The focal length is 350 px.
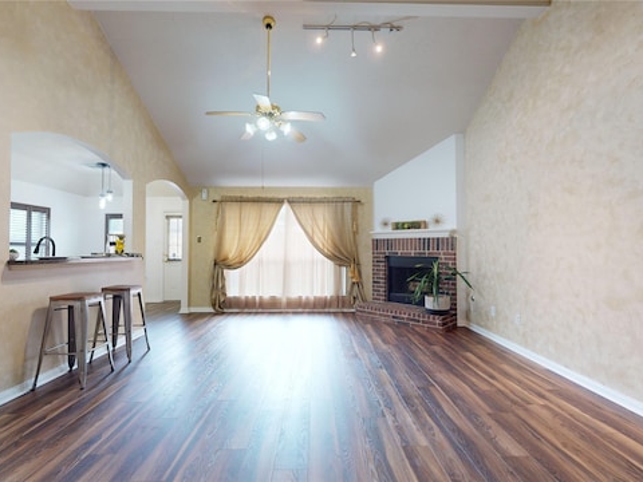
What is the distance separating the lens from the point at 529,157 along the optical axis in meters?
3.53

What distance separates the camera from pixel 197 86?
13.8 ft

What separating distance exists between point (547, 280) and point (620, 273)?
2.56 feet

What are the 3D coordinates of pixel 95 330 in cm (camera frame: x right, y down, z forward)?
(-227, 90, 350)

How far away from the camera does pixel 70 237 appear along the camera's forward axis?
6989 mm

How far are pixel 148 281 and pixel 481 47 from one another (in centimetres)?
728

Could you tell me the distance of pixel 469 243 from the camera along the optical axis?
4.85m

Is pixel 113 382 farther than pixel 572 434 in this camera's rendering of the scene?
Yes

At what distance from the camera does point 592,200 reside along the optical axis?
2.75 metres

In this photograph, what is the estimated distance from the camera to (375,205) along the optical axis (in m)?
6.33

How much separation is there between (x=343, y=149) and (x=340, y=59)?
155 cm

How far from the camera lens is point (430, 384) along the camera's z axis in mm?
2839

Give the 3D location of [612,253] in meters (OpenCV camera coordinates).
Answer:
(2.18, 0.09, 2.57)

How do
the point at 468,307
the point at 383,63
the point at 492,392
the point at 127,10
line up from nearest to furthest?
1. the point at 492,392
2. the point at 127,10
3. the point at 383,63
4. the point at 468,307

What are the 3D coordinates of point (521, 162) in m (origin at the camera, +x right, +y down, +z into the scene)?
(2.13, -0.83, 3.66)

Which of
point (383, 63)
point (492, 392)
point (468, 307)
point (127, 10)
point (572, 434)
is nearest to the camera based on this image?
point (572, 434)

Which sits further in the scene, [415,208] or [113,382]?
[415,208]

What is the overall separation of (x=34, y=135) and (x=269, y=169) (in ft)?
11.0

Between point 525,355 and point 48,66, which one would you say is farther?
point 525,355

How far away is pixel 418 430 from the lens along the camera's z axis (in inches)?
83.6

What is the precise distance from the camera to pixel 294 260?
6.34 meters

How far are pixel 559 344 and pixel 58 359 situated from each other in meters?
4.54

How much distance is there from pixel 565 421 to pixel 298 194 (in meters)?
5.01
